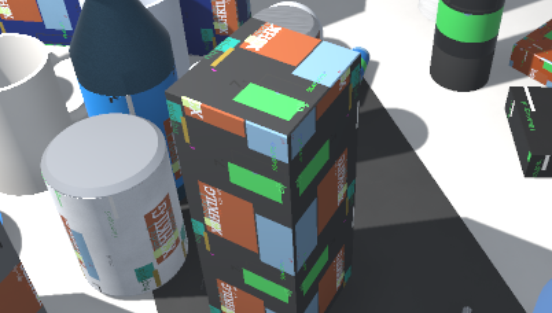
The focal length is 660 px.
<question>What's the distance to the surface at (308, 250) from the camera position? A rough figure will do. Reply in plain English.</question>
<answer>Roughly 0.38 metres from the viewpoint.</answer>
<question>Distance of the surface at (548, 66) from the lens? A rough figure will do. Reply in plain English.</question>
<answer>About 0.61 metres from the camera.</answer>
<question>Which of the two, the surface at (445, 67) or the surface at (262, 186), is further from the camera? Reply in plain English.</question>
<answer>The farther one is the surface at (445, 67).</answer>
